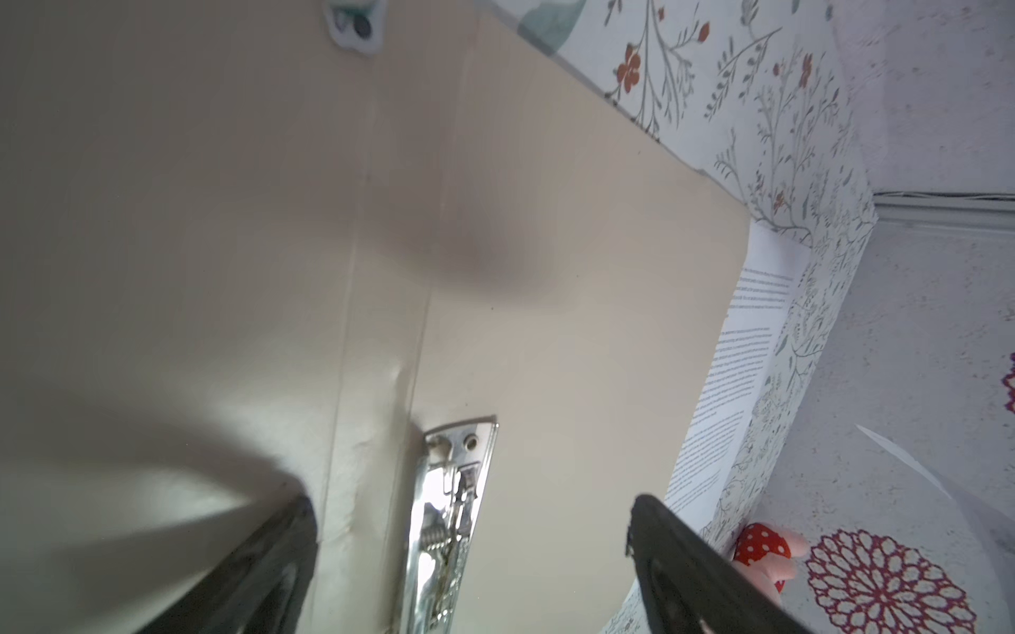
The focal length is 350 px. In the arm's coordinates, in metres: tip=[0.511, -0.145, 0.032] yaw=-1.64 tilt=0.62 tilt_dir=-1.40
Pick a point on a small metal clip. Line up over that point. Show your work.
Small metal clip: pixel (452, 469)
Spot straight below the gripper: (429, 461)
Gap right in the picture: about 0.009 m
Gap up in the picture: about -0.007 m
Picture right, in the arm's axes = (cos(yaw), sin(yaw)) = (cos(-1.64), sin(-1.64)) = (-0.069, -0.998)
Picture up, in the arm's axes = (-sin(yaw), cos(yaw)) = (0.998, -0.069)
Move = gap right * picture right + gap up * picture up = 0.009 * (-0.069, -0.998) + (-0.007) * (0.998, -0.069) = (-0.008, -0.008) m
Goal = tip + move = (0.511, -0.145) + (-0.008, -0.008) = (0.503, -0.153) m
Length of the move = sqrt((-0.008)^2 + (-0.008)^2) = 0.011 m
Lined up before the move (within 0.02 m)? 0.011 < 0.02, so yes
